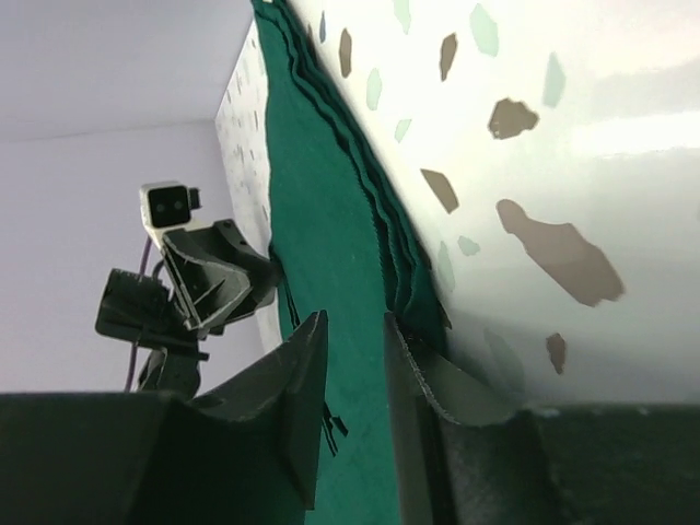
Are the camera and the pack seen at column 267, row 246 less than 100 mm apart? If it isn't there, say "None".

None

Does this frame include the cloth?

Yes

